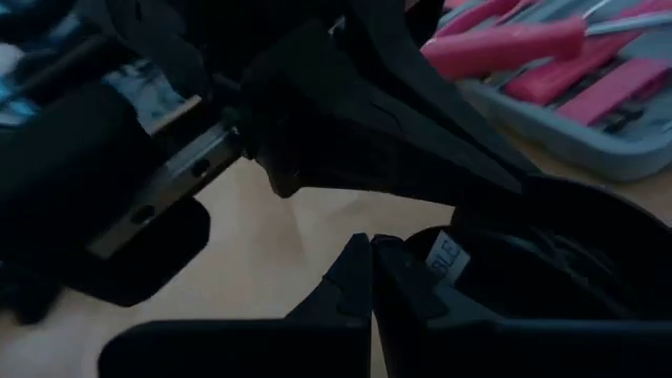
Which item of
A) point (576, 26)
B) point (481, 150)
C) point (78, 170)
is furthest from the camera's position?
point (576, 26)

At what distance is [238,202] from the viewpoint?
10.96 inches

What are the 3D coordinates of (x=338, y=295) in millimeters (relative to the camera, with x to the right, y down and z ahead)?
(0, 20, 65)

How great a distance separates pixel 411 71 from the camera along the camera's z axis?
105 millimetres

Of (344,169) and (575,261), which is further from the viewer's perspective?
(344,169)

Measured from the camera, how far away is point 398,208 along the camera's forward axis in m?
0.195

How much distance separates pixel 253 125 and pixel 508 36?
0.157 metres

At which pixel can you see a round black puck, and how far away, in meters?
(536, 252), 0.088 meters

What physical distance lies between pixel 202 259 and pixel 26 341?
18.1cm

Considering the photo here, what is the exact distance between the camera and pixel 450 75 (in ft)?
0.663

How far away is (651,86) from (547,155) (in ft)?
0.163

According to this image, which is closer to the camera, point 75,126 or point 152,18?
point 75,126

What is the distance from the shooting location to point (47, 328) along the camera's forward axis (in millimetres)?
282

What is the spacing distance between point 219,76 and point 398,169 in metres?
0.061

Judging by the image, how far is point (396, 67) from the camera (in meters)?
0.105

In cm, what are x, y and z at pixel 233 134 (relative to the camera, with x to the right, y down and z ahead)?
(-3.3, -1.8, 10.6)

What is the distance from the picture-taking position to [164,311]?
0.228 m

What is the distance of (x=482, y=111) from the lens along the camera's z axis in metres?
0.201
